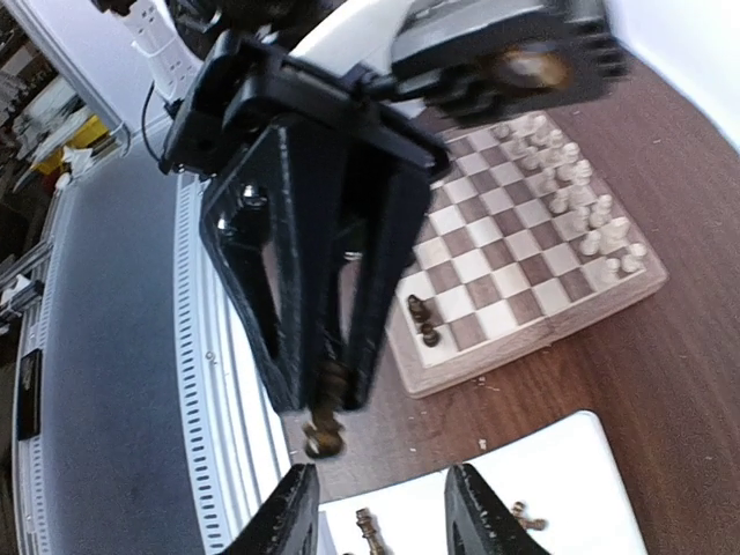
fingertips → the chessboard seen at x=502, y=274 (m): 0.31
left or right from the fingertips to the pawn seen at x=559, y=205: right
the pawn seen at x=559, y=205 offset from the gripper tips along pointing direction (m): 0.31
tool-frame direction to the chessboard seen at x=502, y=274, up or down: down
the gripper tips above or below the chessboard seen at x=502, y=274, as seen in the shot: below
